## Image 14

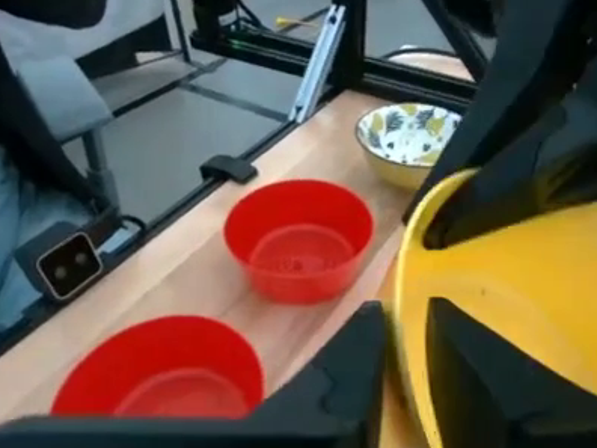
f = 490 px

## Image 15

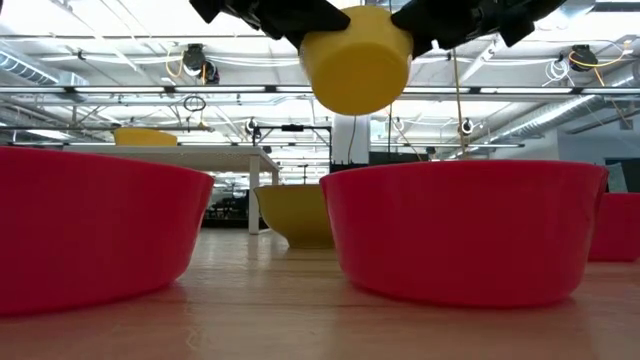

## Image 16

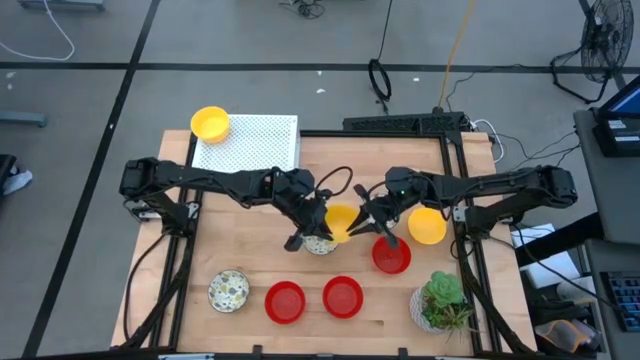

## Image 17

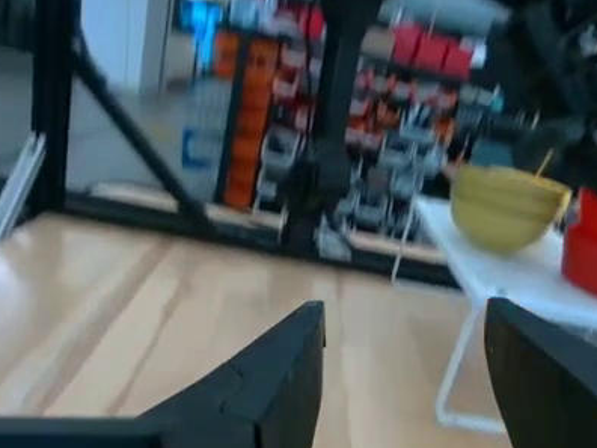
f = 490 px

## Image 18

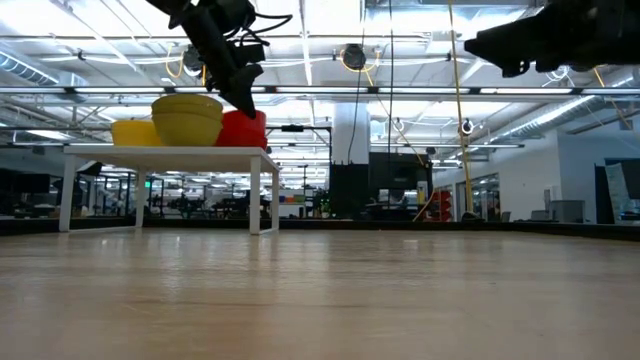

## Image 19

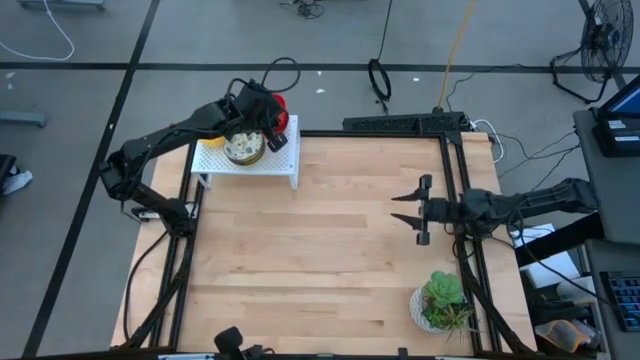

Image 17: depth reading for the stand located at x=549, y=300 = 0.42 m
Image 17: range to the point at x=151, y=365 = 0.46 m
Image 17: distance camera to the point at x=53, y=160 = 0.73 m
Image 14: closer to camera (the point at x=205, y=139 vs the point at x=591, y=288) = the point at x=591, y=288
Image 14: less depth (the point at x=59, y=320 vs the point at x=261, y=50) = the point at x=59, y=320
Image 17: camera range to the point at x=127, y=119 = 0.72 m
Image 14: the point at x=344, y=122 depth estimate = 0.62 m
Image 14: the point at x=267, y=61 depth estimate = 0.77 m
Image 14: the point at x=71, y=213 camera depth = 0.77 m
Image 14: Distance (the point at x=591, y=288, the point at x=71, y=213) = 0.75 m
